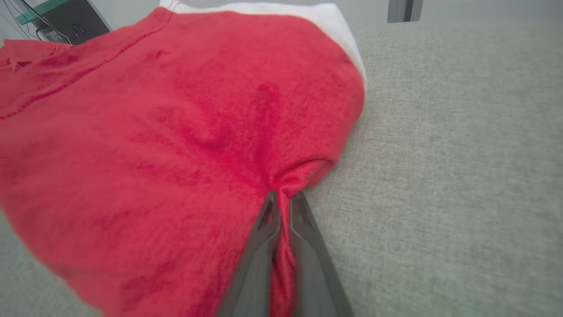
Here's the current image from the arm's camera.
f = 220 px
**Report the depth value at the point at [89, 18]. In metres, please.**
Approximately 1.364 m.

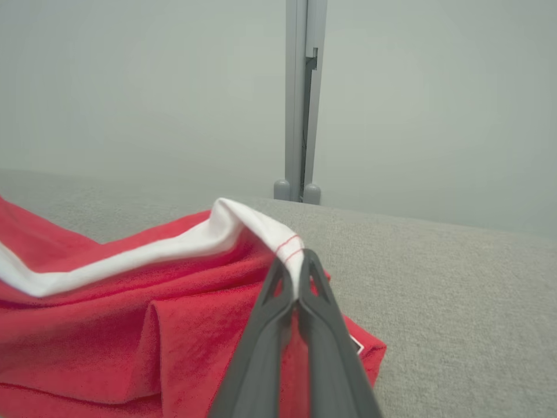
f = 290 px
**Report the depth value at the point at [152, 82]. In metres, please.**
Approximately 0.641 m.

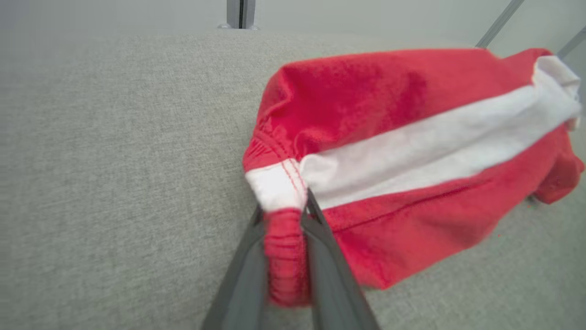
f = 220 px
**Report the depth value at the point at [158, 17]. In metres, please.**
Approximately 0.459 m.

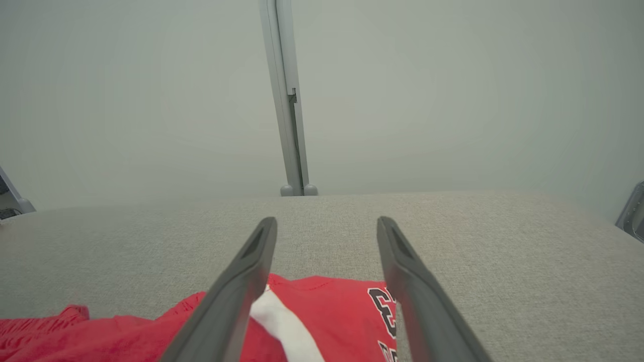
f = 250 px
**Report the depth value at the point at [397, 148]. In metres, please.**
Approximately 0.669 m.

